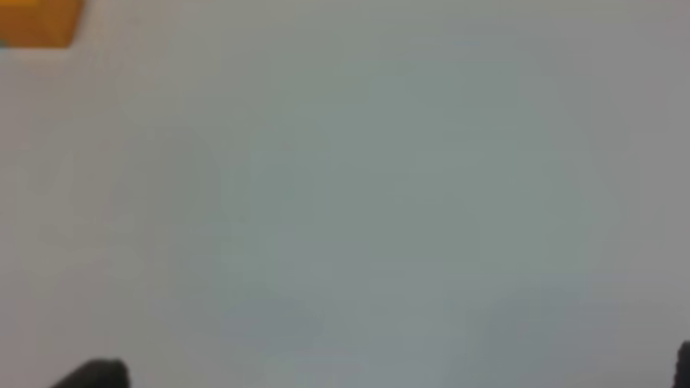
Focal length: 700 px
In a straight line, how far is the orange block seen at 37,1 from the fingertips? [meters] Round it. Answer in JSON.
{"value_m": 0.36}
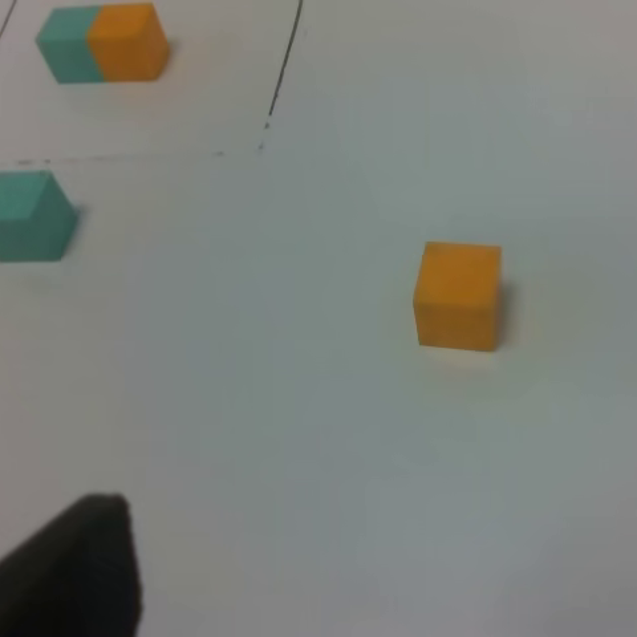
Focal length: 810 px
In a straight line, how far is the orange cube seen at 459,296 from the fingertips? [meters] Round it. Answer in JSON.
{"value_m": 0.28}
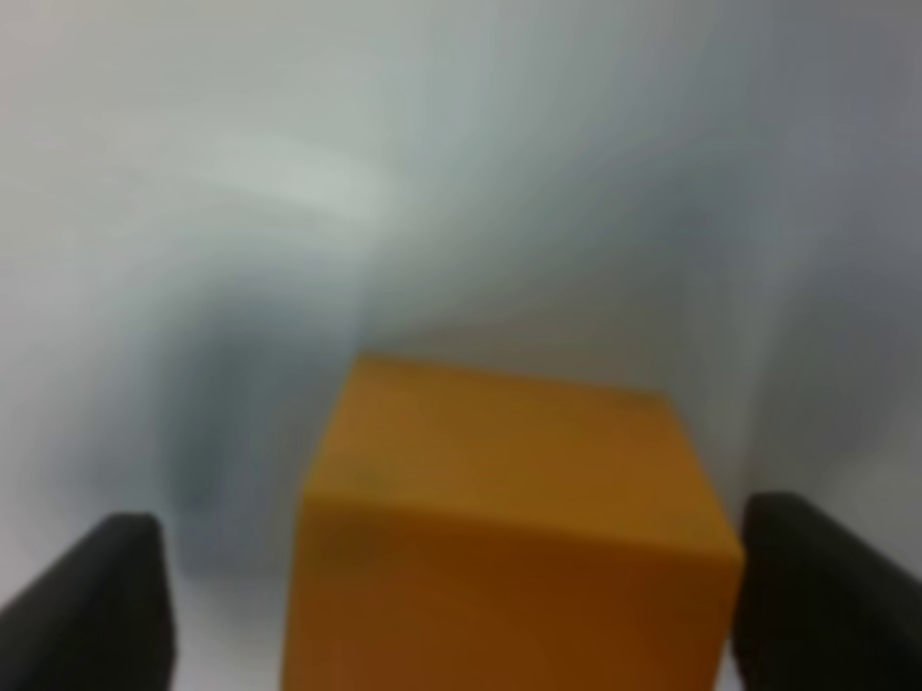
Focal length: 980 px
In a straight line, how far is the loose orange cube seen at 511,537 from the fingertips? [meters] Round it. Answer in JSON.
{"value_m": 0.03}
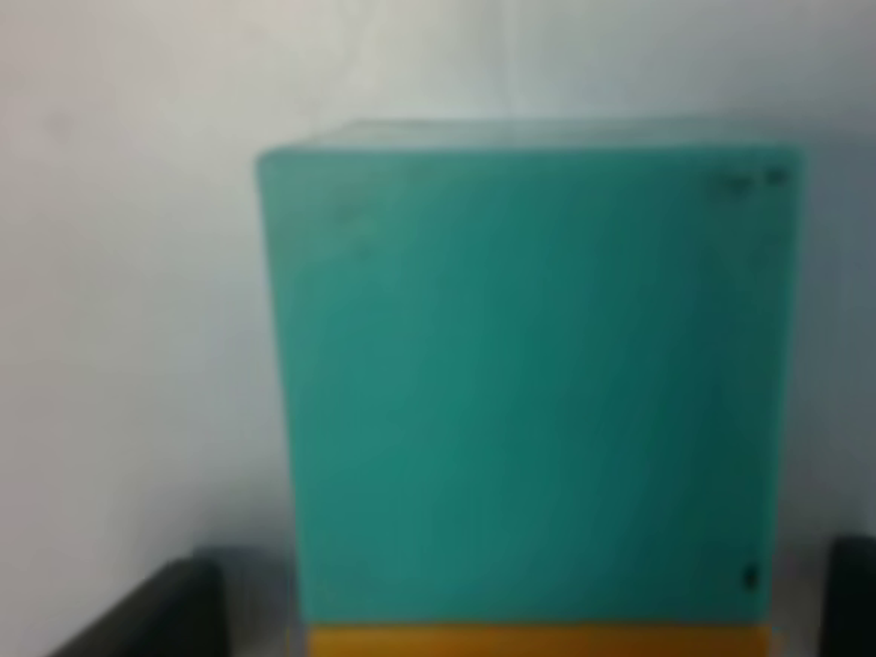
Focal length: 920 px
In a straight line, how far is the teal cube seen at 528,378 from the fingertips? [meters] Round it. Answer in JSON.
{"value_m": 0.05}
